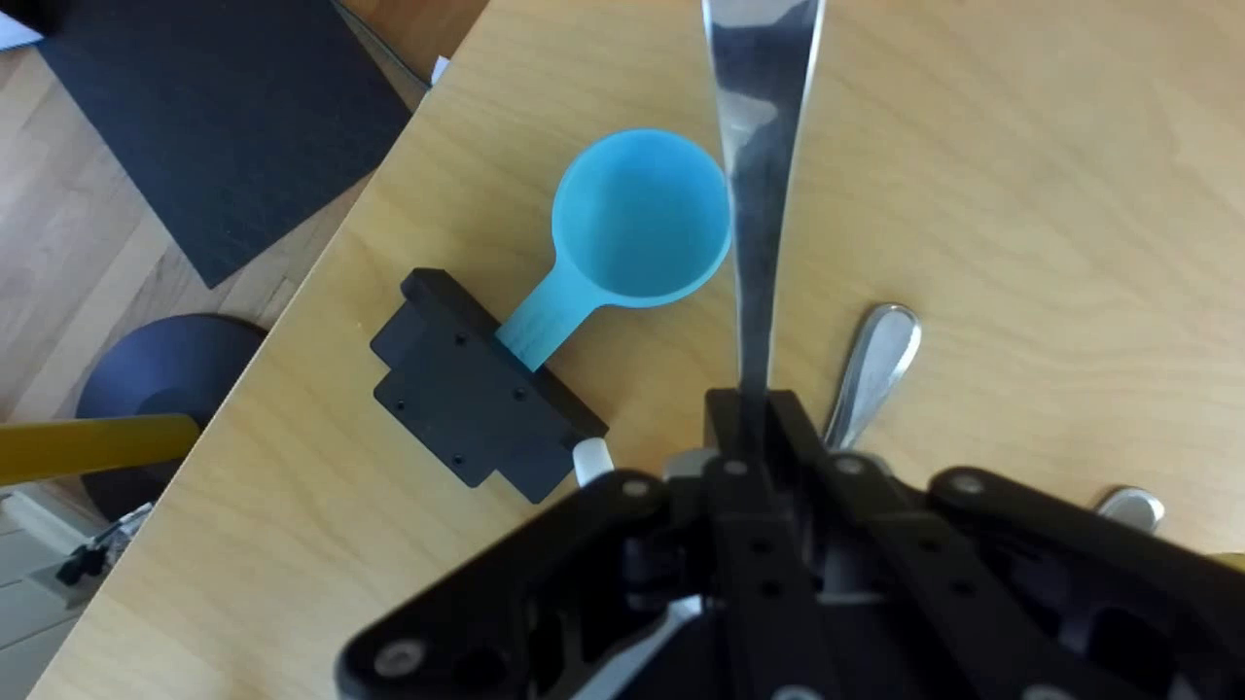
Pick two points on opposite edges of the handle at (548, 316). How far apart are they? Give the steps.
Actual size ≈ 2.2 cm
Edges: (527, 296), (568, 336)
Size in the image = √((568 - 527)² + (336 - 296)²) = 57 px
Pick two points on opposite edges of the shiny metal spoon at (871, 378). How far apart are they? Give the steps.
Actual size ≈ 2.2 cm
Edges: (845, 370), (893, 386)
Size in the image = √((893 - 845)² + (386 - 370)²) = 51 px
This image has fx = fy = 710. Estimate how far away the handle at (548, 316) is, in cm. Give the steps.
Distance = focal length · actual size / size in the image = 710 · 2.2 / 57 = 27.4 cm
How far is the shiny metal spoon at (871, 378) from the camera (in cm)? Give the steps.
Distance = focal length · actual size / size in the image = 710 · 2.2 / 51 = 30.6 cm
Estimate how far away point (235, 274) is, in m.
1.094
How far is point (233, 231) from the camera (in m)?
1.094
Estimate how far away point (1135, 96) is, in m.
0.318
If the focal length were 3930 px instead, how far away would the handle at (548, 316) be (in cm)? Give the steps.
Distance = focal length · actual size / size in the image = 3930 · 2.2 / 57 = 151.7 cm
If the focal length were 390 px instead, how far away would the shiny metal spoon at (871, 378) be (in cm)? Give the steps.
Distance = focal length · actual size / size in the image = 390 · 2.2 / 51 = 16.8 cm
